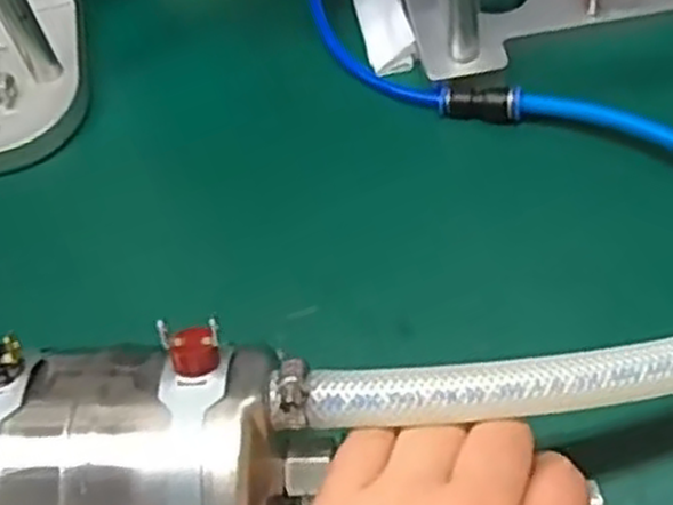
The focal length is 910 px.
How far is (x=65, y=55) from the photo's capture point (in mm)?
459

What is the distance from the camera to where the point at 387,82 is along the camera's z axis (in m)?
0.45

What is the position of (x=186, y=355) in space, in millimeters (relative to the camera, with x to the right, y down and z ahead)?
(-44, 31, 275)

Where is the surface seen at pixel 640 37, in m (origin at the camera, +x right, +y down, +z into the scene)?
(0.151, -0.107, 0.441)

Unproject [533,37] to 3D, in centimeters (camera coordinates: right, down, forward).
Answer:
(9.7, -10.6, 43.9)

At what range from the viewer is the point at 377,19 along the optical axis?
0.46m

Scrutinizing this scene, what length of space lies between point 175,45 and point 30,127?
3.98 inches

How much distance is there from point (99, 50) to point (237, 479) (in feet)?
1.05

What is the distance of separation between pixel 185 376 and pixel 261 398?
2.3 centimetres

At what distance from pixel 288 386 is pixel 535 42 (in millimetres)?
248

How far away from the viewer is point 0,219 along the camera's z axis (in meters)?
0.46

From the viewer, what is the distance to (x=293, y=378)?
271 millimetres

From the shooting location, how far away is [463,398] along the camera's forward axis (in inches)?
10.66

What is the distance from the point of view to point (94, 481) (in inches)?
10.44

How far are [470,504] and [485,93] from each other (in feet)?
0.75

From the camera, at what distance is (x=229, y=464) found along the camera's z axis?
10.27 inches

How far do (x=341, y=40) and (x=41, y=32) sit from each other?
0.14 metres

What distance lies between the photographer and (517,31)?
0.44 meters
